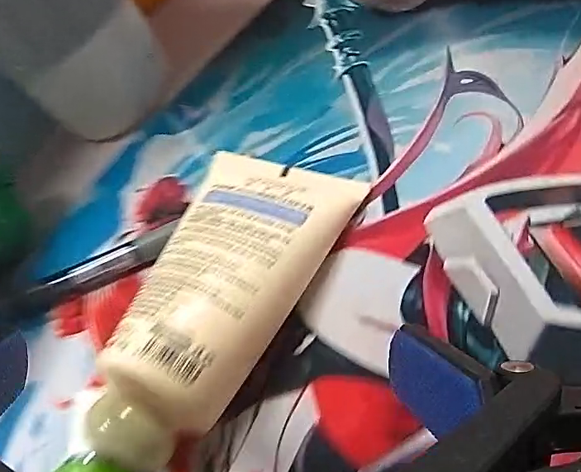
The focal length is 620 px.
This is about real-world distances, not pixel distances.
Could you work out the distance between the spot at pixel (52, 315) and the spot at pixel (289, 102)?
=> The distance is about 13.6 cm.
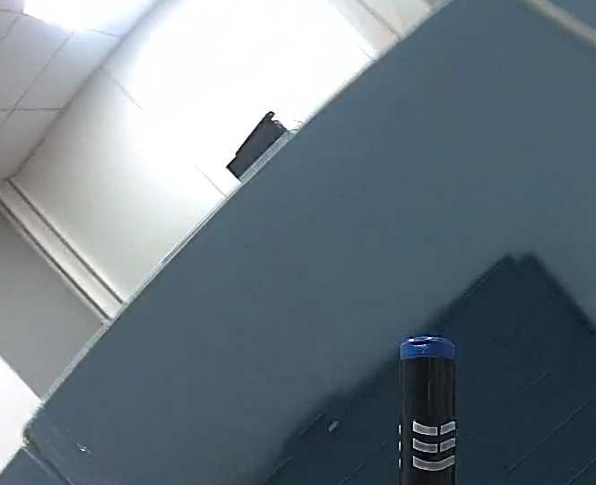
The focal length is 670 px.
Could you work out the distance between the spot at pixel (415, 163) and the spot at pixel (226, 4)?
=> The distance is about 389.8 cm.
